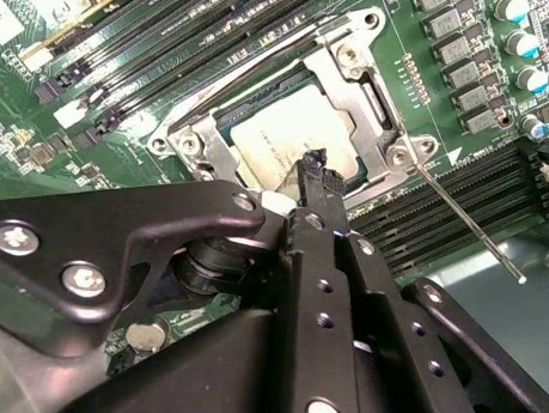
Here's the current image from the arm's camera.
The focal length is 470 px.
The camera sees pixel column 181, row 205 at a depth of 10.2 cm.
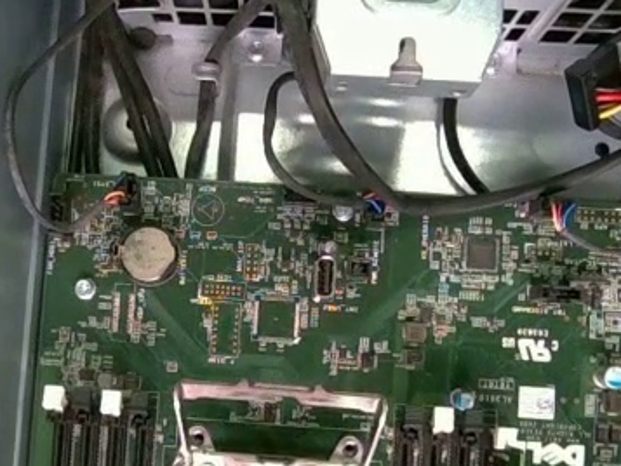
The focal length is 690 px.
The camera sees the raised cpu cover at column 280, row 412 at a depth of 24.7 cm.
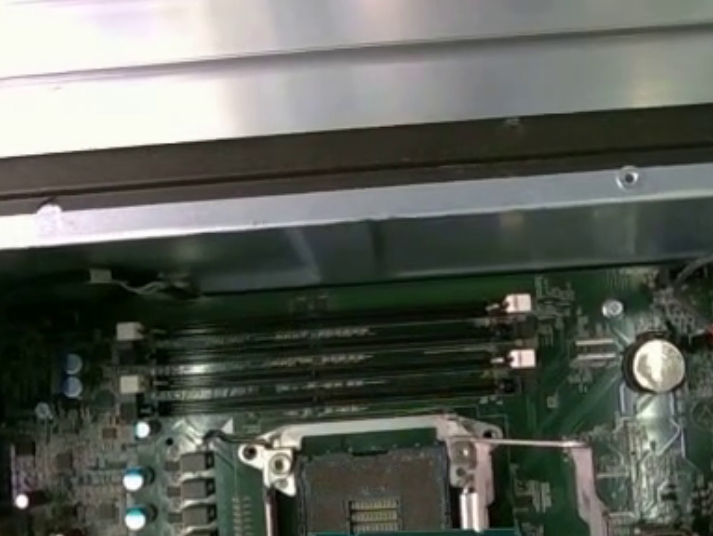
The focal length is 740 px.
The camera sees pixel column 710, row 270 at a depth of 28.9 cm.
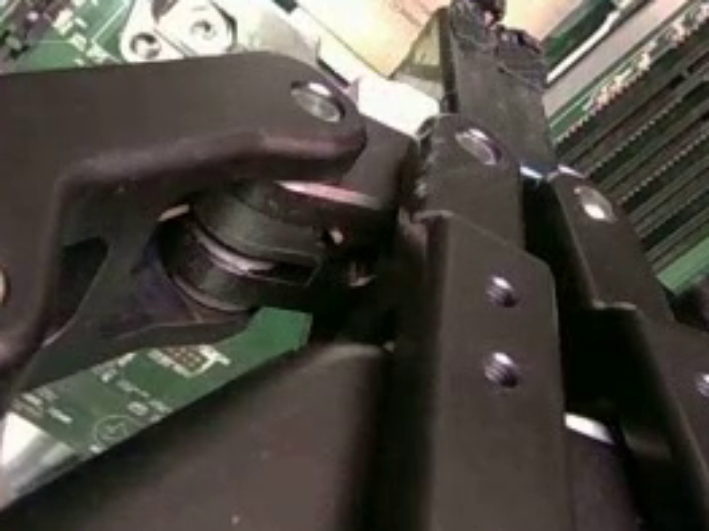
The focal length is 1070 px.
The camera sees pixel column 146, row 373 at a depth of 24.7 cm.
